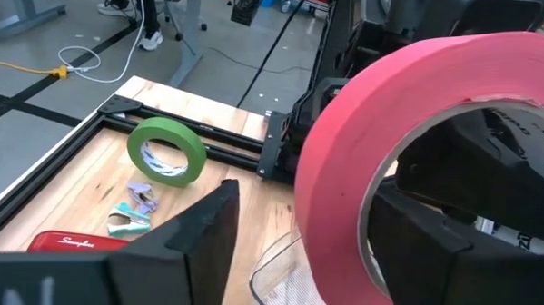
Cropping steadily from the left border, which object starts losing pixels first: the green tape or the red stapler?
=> The red stapler
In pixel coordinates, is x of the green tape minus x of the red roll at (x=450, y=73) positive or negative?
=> Negative
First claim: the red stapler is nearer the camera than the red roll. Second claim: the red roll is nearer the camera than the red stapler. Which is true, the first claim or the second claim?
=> The second claim
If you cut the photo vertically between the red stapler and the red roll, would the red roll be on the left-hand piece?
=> No
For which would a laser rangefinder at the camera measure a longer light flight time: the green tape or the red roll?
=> The green tape
